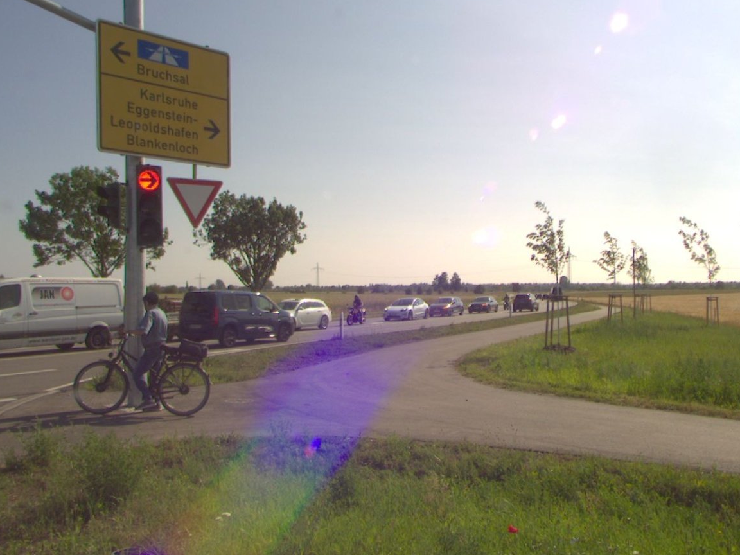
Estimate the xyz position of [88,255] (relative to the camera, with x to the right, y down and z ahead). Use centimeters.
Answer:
(-1717, -126, 3933)

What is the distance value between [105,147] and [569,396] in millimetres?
8679

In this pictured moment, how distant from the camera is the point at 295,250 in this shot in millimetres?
49268

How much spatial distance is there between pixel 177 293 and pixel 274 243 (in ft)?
97.2

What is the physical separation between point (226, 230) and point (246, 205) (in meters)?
2.63

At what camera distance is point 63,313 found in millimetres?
19939

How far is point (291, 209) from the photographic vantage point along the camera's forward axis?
50.4 m

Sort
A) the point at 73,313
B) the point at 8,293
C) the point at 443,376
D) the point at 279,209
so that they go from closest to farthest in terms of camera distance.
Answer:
the point at 443,376
the point at 8,293
the point at 73,313
the point at 279,209

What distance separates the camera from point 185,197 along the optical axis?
9798 mm

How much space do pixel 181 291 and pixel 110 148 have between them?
11288mm

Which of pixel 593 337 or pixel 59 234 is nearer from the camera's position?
pixel 593 337

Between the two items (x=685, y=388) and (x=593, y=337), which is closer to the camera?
(x=685, y=388)

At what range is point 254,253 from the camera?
5010cm

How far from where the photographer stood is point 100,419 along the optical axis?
8404mm

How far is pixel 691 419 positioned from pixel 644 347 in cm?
1490

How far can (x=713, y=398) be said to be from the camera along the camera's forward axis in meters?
10.6

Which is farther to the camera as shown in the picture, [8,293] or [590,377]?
[8,293]

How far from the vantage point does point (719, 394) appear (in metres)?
10.7

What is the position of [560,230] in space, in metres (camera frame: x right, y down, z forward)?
(6.49, -1.54, 21.24)

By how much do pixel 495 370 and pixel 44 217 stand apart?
30.8 meters

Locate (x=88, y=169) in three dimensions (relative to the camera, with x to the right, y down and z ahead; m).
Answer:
(-16.73, -6.16, 38.51)

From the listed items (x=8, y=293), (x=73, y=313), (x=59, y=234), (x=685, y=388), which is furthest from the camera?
(x=59, y=234)

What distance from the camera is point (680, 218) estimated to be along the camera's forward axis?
36535 mm
